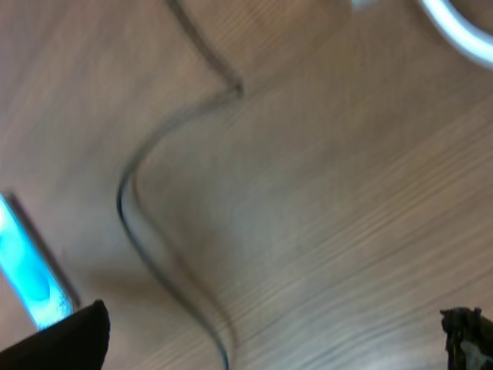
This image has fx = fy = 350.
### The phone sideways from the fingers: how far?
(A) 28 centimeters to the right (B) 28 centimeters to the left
(B)

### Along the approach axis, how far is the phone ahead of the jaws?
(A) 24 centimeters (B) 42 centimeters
(A)

